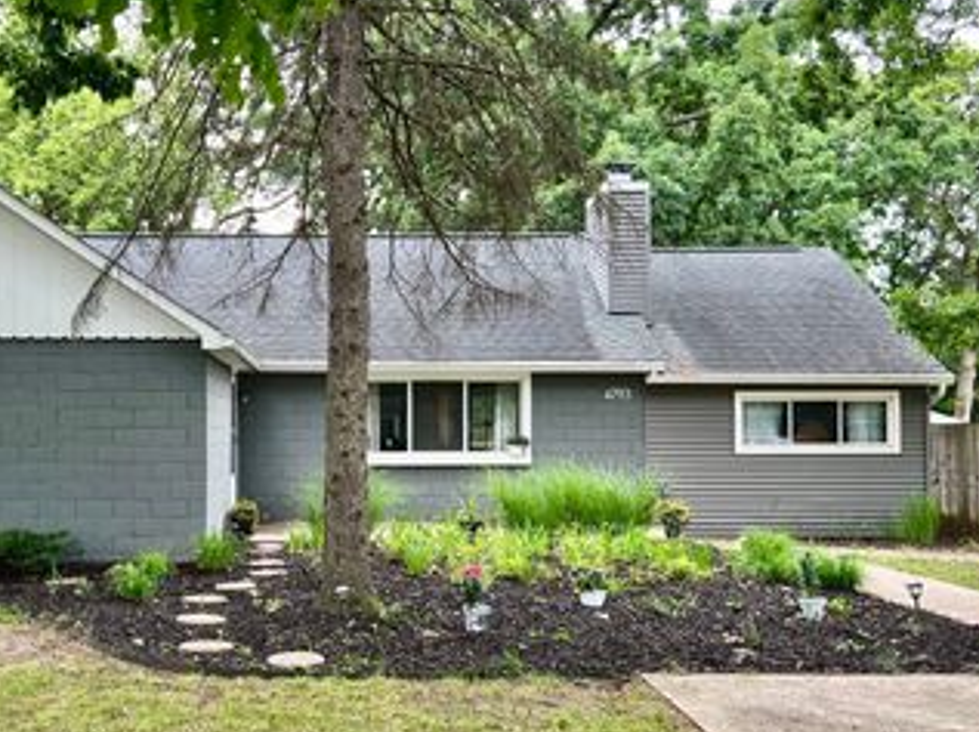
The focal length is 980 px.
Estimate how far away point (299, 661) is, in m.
6.096
